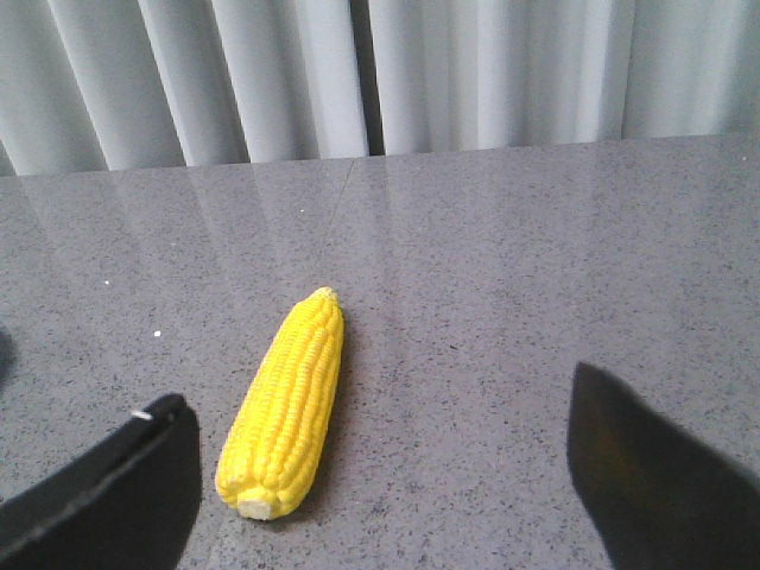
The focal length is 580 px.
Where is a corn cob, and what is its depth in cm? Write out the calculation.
Pixel: (286, 404)
Endpoints: (248, 389), (330, 417)
Size in the image = √((330 − 248)² + (417 − 389)²) = 87 px
True size ≈ 5.0 cm
Distance from the camera = focal length × true size / size in the image = 580 × 5.0 / 87 = 33.3 cm
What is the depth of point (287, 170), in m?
0.719
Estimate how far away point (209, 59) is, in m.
0.714
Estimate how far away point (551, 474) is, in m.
0.319
